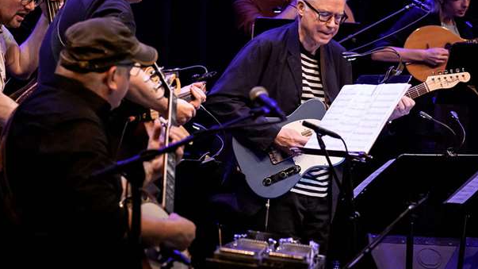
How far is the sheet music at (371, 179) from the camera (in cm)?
828.9
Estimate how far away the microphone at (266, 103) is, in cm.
577.7
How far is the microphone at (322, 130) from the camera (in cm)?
703.5
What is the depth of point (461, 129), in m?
11.012
